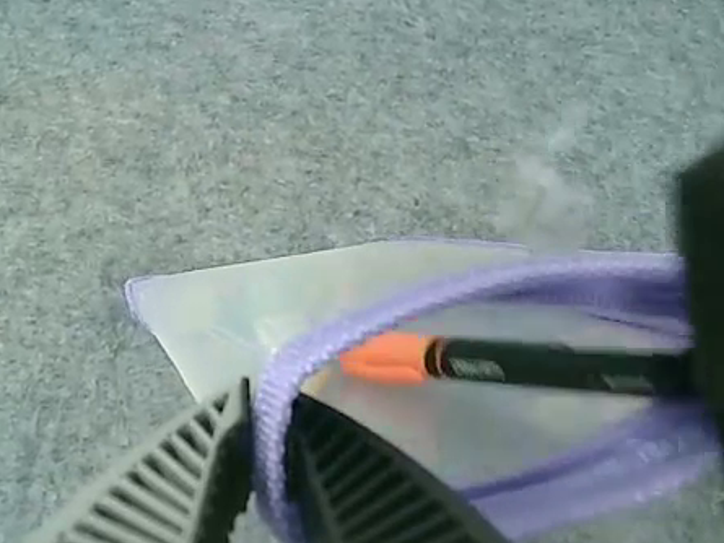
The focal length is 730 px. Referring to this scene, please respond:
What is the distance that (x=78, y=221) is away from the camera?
31.9 centimetres

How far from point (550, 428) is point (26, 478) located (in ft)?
0.670

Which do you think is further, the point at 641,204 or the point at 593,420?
the point at 641,204

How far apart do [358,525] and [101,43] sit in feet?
1.090

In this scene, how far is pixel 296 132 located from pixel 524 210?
0.386 feet

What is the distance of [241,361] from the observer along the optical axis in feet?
1.001

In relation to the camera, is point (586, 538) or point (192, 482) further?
point (586, 538)

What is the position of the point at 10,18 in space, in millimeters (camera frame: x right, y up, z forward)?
(-175, 126, 359)

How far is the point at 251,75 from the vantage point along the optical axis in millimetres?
371

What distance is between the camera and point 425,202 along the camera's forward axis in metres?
0.357

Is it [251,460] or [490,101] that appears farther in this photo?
[490,101]

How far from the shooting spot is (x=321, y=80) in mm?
378

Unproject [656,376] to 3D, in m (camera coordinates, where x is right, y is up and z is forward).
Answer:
(0.045, -0.016, 0.118)

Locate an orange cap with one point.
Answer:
[388, 358]

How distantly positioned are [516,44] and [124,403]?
0.280 meters

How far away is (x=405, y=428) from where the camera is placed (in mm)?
286

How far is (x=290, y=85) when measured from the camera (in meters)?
0.373

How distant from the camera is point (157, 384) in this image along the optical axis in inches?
11.61

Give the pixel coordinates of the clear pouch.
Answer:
(282, 309)
